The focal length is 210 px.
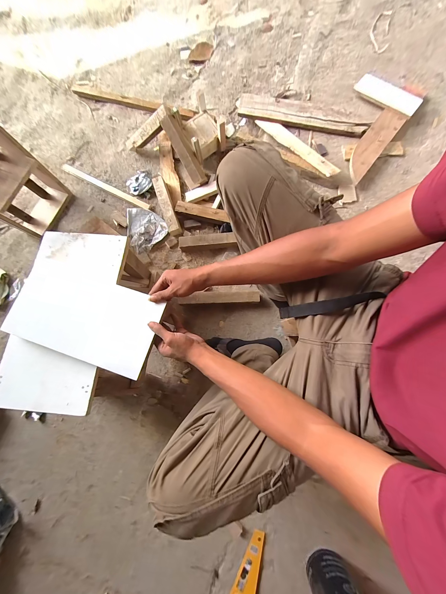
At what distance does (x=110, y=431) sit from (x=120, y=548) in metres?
0.310

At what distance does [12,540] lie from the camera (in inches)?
23.97

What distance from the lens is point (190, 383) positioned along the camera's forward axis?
71.6cm

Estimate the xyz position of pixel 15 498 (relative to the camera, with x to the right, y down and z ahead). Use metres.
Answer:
(-0.627, 0.611, 0.635)

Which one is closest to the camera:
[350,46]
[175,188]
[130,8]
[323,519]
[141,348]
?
[141,348]

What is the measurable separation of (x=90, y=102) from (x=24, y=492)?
1535 mm

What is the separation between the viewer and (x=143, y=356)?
45.3cm

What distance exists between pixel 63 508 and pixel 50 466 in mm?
124

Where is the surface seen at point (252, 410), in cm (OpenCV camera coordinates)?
(4.7, 18.3, 33.8)

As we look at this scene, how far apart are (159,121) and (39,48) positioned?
936mm

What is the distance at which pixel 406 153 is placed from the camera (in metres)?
0.857

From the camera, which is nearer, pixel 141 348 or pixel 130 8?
pixel 141 348

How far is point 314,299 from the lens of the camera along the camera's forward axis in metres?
0.393

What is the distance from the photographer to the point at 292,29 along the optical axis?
100.6 cm

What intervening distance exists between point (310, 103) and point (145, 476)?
5.005 feet

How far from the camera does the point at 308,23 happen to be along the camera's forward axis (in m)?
1.011

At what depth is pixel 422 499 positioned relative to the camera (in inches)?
7.02

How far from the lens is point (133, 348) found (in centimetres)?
45.7

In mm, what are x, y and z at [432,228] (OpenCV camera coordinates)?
(220, -72, 220)

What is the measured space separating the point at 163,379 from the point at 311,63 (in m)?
1.507

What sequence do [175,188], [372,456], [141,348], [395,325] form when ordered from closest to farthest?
[372,456], [395,325], [141,348], [175,188]

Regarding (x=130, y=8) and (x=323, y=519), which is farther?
(x=130, y=8)

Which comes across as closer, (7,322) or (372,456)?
(372,456)
